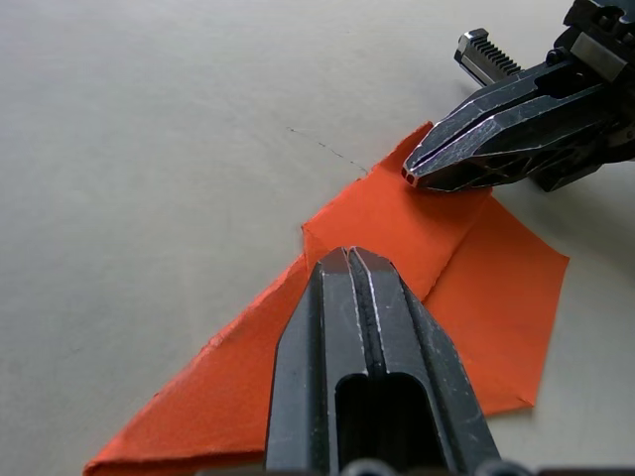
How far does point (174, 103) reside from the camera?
122 mm

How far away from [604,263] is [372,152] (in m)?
0.099

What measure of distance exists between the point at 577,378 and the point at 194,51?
0.527 feet

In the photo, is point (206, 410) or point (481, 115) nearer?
point (206, 410)

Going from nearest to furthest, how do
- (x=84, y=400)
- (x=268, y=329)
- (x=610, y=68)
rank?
(x=84, y=400) → (x=268, y=329) → (x=610, y=68)

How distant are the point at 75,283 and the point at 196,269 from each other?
0.084ft

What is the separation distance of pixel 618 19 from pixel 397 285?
12.7cm

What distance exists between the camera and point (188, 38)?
0.139 metres

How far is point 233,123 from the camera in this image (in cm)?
12.5

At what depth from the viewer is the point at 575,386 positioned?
0.353 ft

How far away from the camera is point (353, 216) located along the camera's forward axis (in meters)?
0.120

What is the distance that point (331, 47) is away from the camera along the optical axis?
165mm

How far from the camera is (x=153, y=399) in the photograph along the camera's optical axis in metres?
0.076

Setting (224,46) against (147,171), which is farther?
(224,46)

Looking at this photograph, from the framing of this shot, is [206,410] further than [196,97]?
No

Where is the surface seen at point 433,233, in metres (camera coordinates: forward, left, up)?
(0.124, -0.038, 0.000)

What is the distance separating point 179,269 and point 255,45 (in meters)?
0.098

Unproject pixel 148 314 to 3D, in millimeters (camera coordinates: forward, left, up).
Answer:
(85, 36, -18)

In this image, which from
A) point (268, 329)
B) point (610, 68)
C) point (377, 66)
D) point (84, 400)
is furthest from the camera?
point (377, 66)

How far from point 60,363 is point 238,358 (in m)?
0.034

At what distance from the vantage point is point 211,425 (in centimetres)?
7.7

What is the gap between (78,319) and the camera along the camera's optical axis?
0.081 metres

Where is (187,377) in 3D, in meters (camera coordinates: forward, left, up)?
(0.079, 0.026, -0.029)
